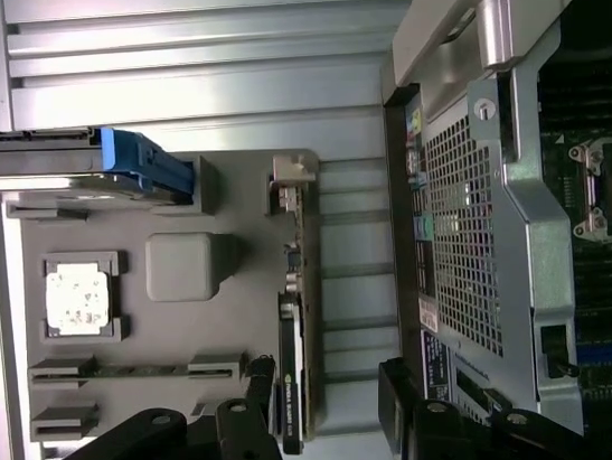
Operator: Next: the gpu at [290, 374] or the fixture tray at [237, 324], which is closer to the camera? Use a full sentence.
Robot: Of the gpu at [290, 374] and the fixture tray at [237, 324], the camera is closer to the gpu.
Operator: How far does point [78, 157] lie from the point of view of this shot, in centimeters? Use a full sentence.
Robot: The range from the camera to point [78, 157] is 17 centimeters.
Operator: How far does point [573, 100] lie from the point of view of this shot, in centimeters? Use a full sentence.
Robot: The estimated depth of point [573, 100] from the camera is 31 centimeters.
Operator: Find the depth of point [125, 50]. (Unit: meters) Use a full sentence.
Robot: The depth of point [125, 50] is 0.33 meters.
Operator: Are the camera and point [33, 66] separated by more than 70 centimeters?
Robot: no
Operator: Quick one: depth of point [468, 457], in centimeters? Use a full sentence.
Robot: The camera sees point [468, 457] at a depth of 8 centimeters.
